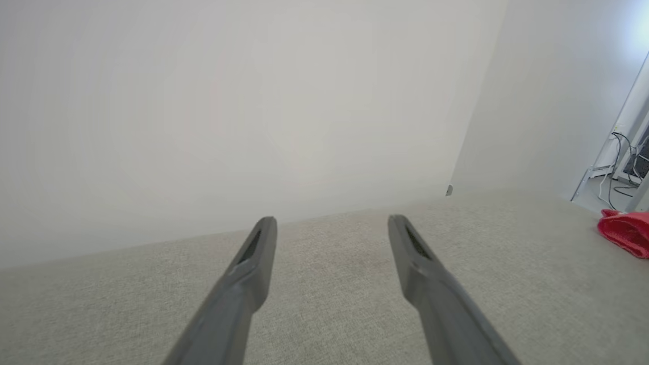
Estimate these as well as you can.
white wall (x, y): (227, 99)
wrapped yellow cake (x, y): not in this picture
